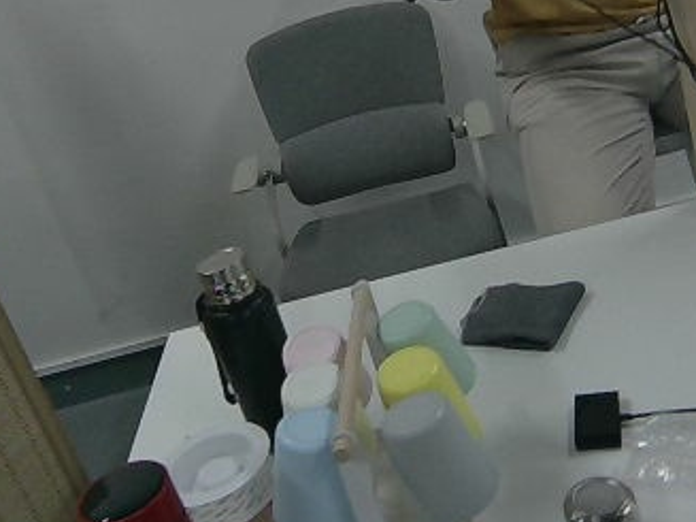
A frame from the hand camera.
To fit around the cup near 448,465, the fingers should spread 0.064 m.
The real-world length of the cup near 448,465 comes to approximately 0.105 m.
